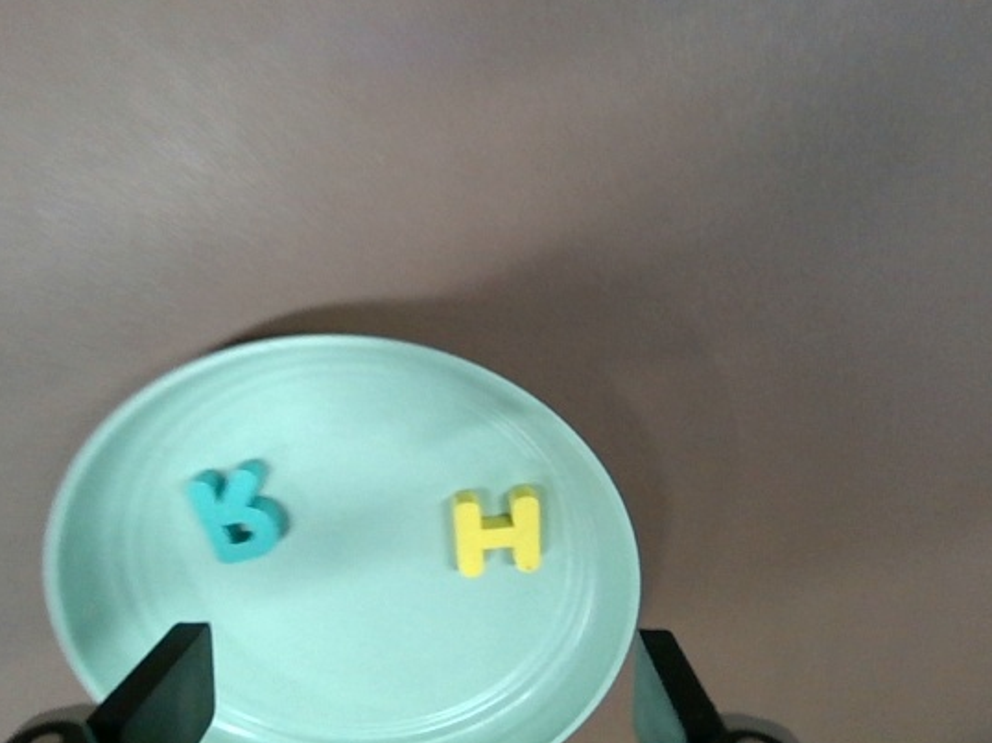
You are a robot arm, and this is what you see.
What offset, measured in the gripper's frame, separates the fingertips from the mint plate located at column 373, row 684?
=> 1.1 inches to the left; 2.5 inches down; 4.5 inches forward
